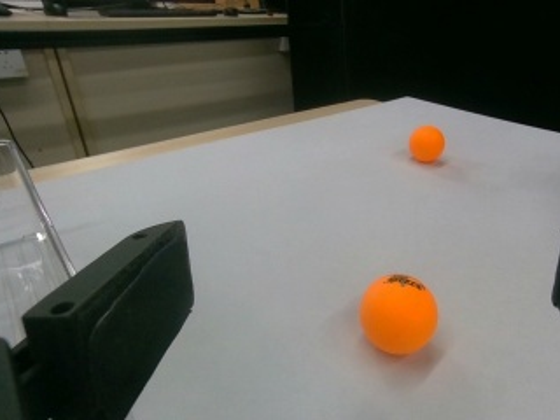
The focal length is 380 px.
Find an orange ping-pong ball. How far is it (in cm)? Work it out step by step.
Pixel: (398, 312)
Endpoints: (398, 275), (398, 354)
Span in the image = 354 - 275 = 79 px
Physical span ≈ 3.8 cm
Distance from the camera = focal length × physical span / span in the image = 380 × 3.8 / 79 = 18.3 cm
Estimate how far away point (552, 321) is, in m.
0.226
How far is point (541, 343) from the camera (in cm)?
21.0
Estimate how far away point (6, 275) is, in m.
0.243
